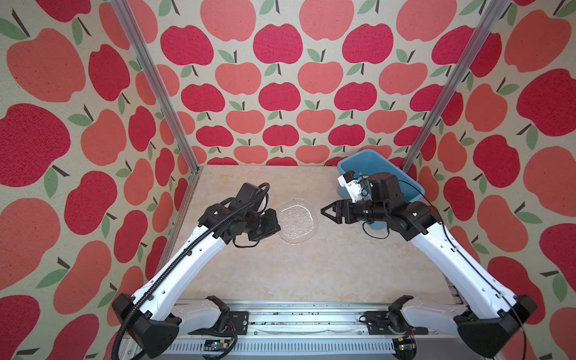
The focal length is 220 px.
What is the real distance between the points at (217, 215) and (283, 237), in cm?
52.7
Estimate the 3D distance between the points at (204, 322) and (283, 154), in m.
0.851
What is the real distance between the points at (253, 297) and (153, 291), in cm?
48.4
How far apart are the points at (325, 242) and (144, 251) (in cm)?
71.8
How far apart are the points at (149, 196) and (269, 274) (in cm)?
57.1
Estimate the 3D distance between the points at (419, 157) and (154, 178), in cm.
127.1
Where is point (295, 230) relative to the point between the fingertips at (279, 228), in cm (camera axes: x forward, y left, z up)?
1.1, -5.5, -0.8
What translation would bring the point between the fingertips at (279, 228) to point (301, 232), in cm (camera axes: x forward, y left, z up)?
1.2, -7.2, -1.4
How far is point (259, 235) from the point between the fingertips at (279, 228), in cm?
10.4
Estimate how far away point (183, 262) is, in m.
0.426
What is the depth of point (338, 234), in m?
0.971
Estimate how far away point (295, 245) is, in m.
0.943
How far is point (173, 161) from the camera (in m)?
1.077
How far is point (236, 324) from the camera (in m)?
0.750
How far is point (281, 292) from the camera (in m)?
0.822
